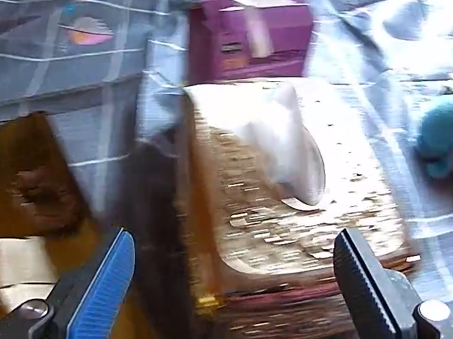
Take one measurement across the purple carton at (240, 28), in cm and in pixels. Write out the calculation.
Physical size ≈ 10.8 cm
Edges: (189, 31), (312, 26)
Apparent size = √((312 − 189)² + (31 − 26)²) = 123 px
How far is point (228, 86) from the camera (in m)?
0.268
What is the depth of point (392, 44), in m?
0.540
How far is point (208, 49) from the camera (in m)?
0.307
